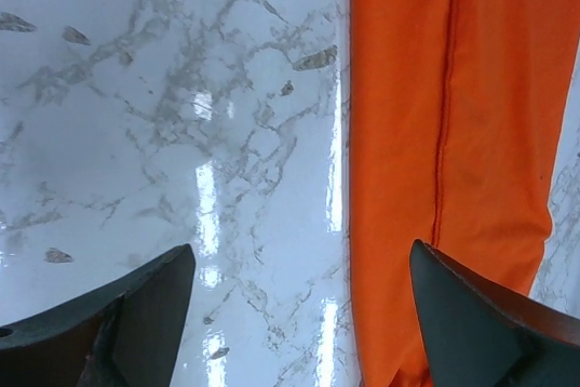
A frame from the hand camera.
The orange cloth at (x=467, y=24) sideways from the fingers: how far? 9.2 centimeters right.
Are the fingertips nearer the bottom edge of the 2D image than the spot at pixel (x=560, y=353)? No.
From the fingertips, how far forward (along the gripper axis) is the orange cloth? 14.1 centimeters.
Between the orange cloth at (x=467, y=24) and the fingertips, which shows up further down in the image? The fingertips.
